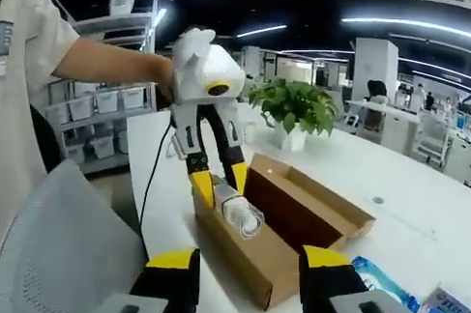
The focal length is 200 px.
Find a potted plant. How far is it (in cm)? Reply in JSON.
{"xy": [303, 110], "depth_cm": 74.7}
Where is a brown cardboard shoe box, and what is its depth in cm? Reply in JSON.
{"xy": [306, 213], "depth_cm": 35.8}
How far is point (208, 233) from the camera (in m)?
0.402
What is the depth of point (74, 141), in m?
2.051
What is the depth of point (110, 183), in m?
1.960
